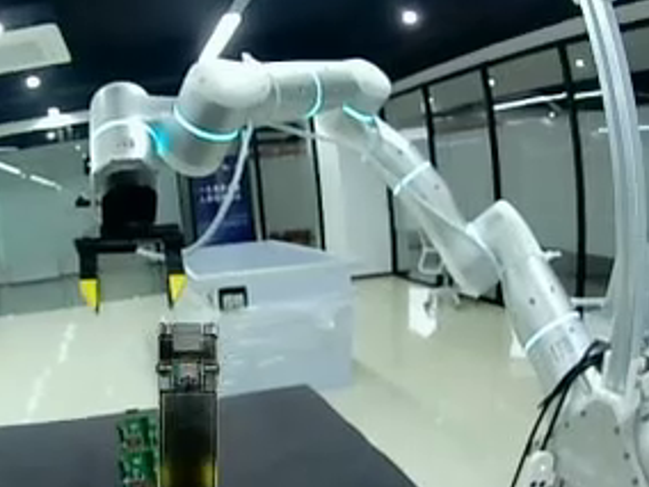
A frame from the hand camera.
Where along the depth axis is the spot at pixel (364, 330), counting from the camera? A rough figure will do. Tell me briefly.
About 14 feet.
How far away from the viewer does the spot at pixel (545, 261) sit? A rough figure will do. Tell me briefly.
Approximately 3 feet.
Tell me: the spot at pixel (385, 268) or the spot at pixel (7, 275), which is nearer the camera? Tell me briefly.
The spot at pixel (7, 275) is the nearer one.
